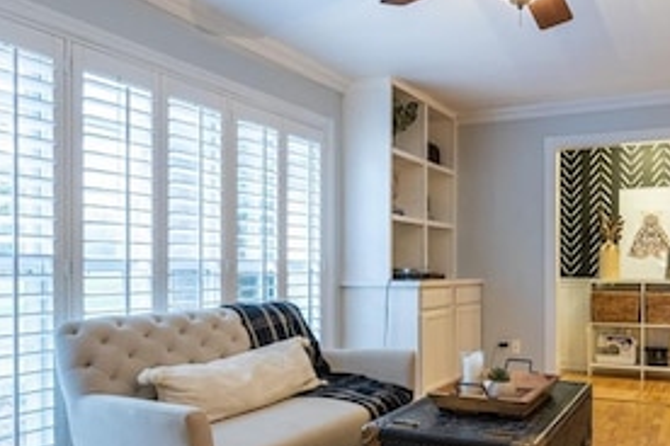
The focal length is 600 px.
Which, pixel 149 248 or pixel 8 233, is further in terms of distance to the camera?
pixel 149 248

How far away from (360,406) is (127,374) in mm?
906

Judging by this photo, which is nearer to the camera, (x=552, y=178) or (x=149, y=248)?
(x=149, y=248)

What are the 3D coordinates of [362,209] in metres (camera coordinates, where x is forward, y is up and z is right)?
(4.24, 0.07, 0.25)

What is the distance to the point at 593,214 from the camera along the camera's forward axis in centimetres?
574

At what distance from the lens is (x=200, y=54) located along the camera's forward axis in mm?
3375

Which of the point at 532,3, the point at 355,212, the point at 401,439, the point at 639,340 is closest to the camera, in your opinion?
the point at 401,439

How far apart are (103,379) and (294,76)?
229 centimetres

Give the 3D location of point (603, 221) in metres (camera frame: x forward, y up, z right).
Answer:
(5.65, 0.01, 2.72)

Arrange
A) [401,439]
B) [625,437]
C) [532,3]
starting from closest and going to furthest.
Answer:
1. [401,439]
2. [532,3]
3. [625,437]

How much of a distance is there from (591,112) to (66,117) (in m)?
3.54

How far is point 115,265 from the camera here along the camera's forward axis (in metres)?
2.84

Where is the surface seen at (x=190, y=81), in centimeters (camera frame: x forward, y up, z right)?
(329, 68, -65)

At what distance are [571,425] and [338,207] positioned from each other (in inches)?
104

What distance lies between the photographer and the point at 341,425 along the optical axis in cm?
236

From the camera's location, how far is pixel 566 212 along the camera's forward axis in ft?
19.2

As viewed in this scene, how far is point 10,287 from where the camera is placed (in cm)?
249

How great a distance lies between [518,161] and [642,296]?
184 cm

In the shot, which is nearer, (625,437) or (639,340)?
(625,437)

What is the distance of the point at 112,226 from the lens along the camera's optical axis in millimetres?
2840

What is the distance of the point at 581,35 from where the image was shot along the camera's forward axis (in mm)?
3237

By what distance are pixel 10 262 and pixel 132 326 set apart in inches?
18.1

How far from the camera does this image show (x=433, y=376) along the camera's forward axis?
4.16 meters
